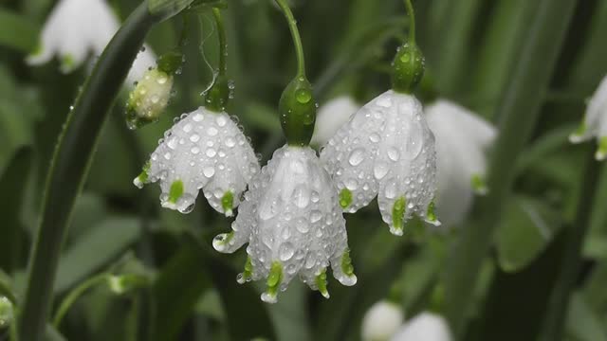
In this image, the depth of pixel (282, 211) is roughly 20 centimetres.
A straight line from the white flower petal @ (291, 224) to pixel (354, 167) would be 1 centimetre long.
Looking through the camera, the drooping flower head @ (202, 151) is about 21 centimetres away.
